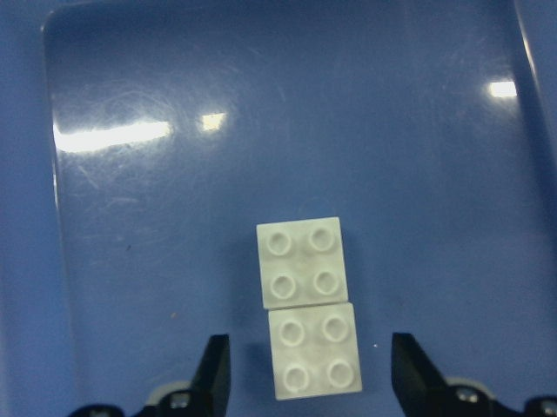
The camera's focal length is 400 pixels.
Input: Test: the block near (314,343) width greater than 1.9 centimetres?
Output: Yep.
